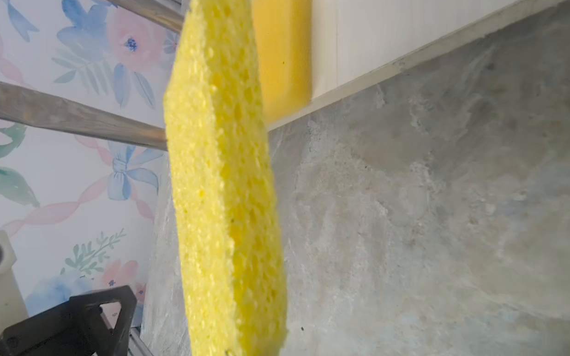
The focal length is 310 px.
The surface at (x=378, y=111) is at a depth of 11.2 in.
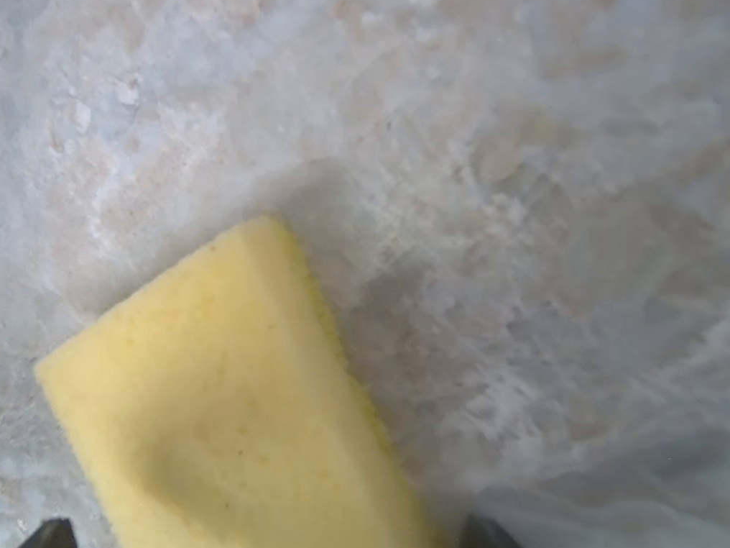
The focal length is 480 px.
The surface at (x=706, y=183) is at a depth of 3.2 in.
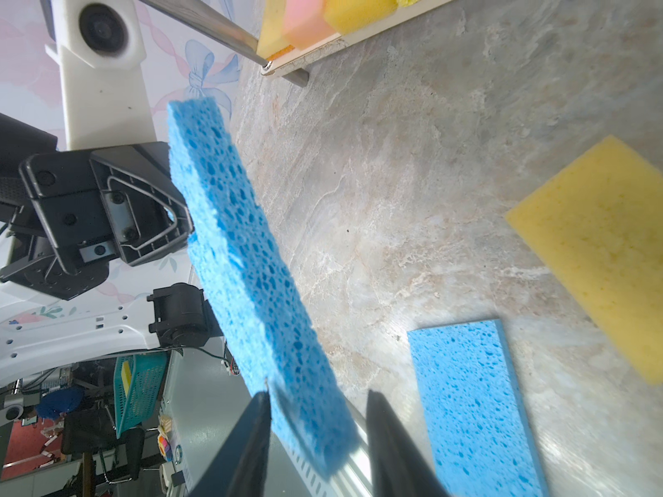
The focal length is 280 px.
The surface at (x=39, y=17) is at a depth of 17.0 in.
